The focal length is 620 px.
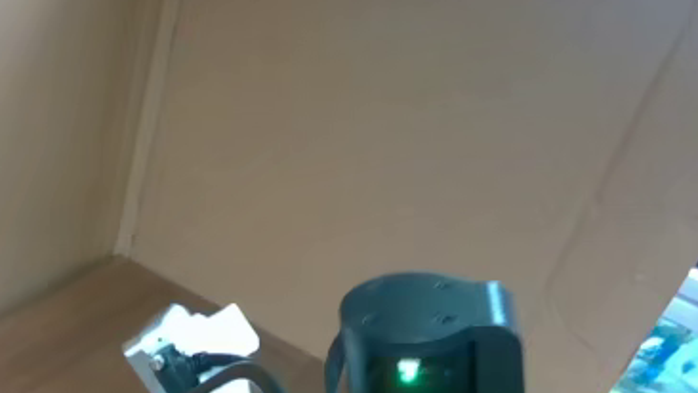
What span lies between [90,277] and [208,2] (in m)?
0.47

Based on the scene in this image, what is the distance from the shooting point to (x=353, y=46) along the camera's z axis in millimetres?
844

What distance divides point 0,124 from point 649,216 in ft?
2.59

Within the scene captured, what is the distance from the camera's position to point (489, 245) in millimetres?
848

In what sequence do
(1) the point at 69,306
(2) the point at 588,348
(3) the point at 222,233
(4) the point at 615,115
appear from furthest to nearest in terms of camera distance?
(3) the point at 222,233
(1) the point at 69,306
(2) the point at 588,348
(4) the point at 615,115

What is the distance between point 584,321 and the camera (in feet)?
2.72

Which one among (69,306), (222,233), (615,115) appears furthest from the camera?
(222,233)

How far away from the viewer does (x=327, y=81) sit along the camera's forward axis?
2.844 ft

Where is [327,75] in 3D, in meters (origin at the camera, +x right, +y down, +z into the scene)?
(-0.032, -0.165, 0.865)

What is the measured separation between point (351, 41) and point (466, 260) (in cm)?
33.4

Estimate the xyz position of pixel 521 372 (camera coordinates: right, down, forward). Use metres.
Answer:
(0.065, 0.067, 0.235)

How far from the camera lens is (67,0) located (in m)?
0.74

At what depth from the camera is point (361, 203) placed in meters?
0.89

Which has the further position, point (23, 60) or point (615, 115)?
point (615, 115)

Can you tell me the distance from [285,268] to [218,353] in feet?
2.32

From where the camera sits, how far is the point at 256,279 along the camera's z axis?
0.99 metres

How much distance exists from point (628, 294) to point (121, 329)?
69.9cm

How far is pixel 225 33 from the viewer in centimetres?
89.5

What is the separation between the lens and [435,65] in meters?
0.82

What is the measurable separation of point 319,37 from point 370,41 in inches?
2.84

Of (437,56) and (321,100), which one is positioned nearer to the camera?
(437,56)

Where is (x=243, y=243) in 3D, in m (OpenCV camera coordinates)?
(-0.170, 0.075, 0.976)
